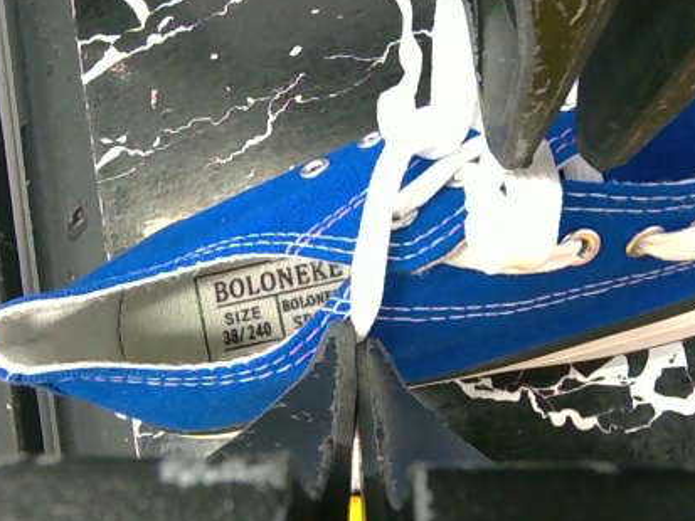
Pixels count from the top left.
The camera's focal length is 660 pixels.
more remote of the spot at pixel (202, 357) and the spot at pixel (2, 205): The spot at pixel (2, 205)
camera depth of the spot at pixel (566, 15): 7 centimetres
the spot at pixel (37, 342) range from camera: 16 centimetres
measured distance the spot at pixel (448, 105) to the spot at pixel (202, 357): 11 centimetres
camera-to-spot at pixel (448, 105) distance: 14 centimetres
